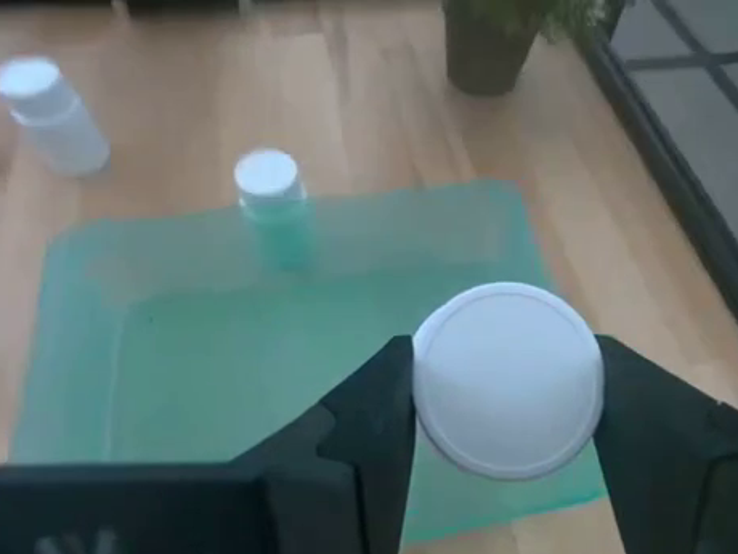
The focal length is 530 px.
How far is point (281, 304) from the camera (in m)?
0.331
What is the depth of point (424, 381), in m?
0.091
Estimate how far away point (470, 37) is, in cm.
41.0
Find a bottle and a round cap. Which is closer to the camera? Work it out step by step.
Bottle: at (50, 113), depth ≈ 32.8 cm
Round cap: at (506, 370), depth ≈ 9.1 cm
Depths: 9.1 < 32.8
Closer: round cap
